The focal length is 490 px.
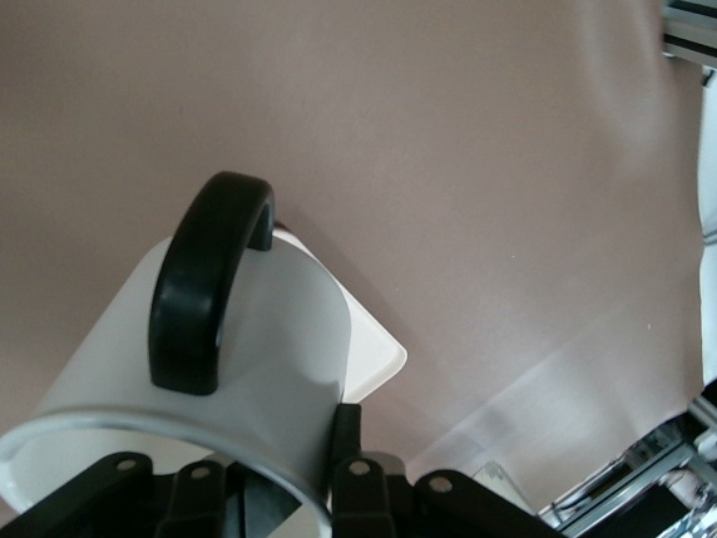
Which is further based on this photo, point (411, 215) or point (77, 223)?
point (411, 215)

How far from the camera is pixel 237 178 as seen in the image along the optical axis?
0.134 meters

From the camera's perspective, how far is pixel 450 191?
49.6 cm

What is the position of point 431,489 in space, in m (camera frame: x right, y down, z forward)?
(0.016, 0.050, 0.109)

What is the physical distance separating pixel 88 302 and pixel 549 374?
29.19 inches

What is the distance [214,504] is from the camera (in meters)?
0.102

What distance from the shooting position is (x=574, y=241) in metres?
0.639

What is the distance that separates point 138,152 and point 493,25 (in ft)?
0.988

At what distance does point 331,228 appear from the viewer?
463 millimetres

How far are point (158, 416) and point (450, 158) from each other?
40.8cm

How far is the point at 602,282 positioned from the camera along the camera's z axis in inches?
29.04

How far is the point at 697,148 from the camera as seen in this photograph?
62.2 cm

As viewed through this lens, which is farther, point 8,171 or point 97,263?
point 97,263

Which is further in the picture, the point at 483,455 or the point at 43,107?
the point at 483,455

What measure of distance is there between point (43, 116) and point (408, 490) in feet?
1.073

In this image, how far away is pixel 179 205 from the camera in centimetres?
38.5

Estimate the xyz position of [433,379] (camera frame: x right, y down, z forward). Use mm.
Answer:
(108, 159, 704)

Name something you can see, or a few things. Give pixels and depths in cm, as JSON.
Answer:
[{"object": "cup", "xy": [214, 384], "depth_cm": 11.9}]
